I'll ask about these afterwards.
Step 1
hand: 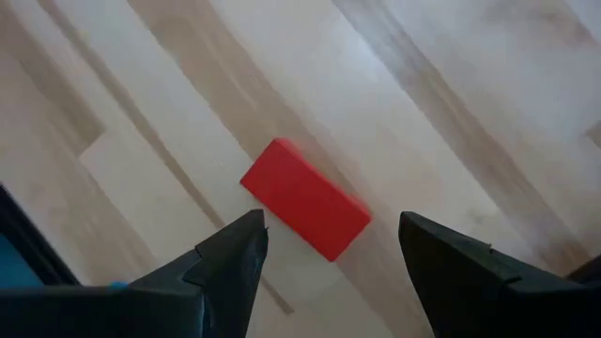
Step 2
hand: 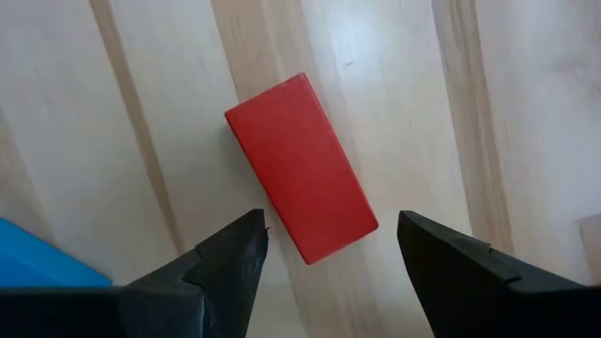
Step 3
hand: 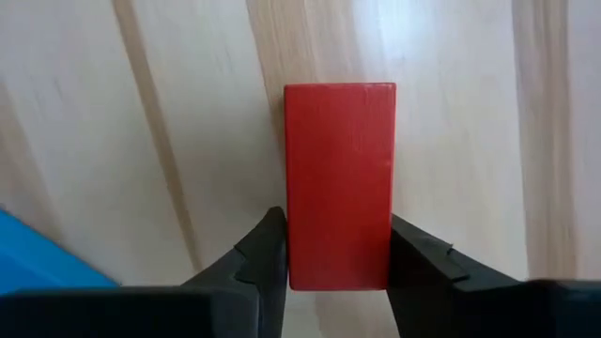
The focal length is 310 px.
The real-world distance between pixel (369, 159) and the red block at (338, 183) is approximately 10 mm.
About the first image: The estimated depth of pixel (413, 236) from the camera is 92 mm.
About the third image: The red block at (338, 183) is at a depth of 79 mm.
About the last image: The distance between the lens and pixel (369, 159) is 78 mm.
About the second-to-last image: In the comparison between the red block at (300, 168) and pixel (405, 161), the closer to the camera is the red block at (300, 168).
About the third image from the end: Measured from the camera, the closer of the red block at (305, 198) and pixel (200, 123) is the red block at (305, 198).
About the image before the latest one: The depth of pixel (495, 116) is 138 mm.
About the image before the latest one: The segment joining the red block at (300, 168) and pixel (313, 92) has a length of 25 mm.
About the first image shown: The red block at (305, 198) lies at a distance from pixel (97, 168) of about 136 mm.
